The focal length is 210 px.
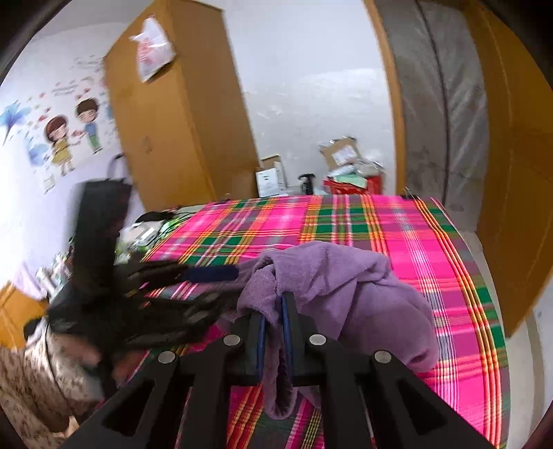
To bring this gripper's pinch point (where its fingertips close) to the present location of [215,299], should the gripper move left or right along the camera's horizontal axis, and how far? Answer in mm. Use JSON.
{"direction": "left", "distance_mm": 41}

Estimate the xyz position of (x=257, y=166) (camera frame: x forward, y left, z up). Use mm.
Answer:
(1458, 121, 546)

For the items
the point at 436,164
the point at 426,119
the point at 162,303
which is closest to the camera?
the point at 162,303

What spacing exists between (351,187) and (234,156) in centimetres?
71.5

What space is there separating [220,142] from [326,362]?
4.040 ft

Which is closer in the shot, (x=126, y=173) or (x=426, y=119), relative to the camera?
(x=426, y=119)

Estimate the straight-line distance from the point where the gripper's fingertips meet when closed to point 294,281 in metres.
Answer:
0.017

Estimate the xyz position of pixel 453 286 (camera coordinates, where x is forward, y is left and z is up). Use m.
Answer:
(0.229, -0.269, -0.067)

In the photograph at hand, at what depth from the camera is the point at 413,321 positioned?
116 millimetres

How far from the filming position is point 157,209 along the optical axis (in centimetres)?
139.4

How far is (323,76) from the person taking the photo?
0.953 metres

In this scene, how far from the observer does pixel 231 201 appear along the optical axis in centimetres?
71.3

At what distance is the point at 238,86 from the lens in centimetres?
113.0

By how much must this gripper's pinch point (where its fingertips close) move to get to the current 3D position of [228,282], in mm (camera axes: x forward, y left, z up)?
(80, 48, -4)

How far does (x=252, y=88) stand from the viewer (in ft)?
3.796

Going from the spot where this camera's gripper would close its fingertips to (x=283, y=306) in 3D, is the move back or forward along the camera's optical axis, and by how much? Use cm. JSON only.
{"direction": "back", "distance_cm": 2.7}

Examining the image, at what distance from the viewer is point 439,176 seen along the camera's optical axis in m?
1.172

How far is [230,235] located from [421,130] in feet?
4.849

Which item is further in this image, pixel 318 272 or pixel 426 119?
pixel 426 119

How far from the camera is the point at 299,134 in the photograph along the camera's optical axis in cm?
125.6

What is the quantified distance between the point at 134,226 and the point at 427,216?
1168mm

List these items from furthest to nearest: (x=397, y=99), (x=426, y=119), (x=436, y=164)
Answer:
(x=436, y=164) > (x=426, y=119) > (x=397, y=99)

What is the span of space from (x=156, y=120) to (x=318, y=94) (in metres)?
0.967

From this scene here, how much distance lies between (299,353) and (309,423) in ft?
0.519

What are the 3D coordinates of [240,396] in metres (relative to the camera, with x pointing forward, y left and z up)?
(0.185, 0.036, -0.168)

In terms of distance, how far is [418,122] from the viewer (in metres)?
1.036

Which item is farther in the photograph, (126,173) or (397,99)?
(126,173)
